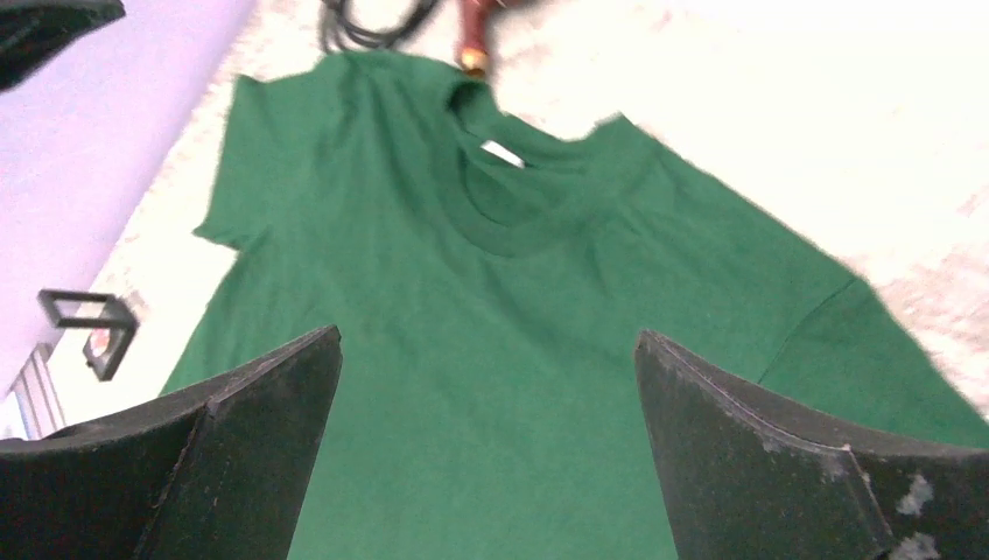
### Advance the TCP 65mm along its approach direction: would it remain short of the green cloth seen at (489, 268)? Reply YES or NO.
YES.

